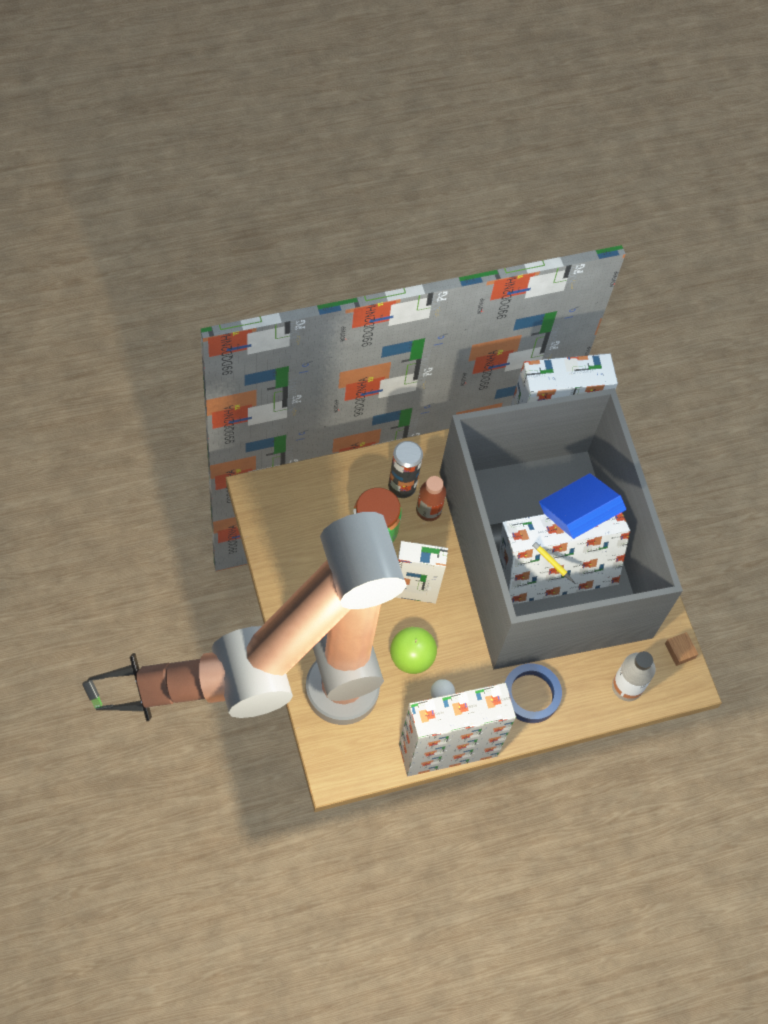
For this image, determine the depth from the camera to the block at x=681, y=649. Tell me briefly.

Looks like 280 cm.

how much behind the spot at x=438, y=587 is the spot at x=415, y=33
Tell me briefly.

151 cm more distance.

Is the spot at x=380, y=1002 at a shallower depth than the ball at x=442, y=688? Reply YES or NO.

NO

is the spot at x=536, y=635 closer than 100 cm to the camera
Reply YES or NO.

NO

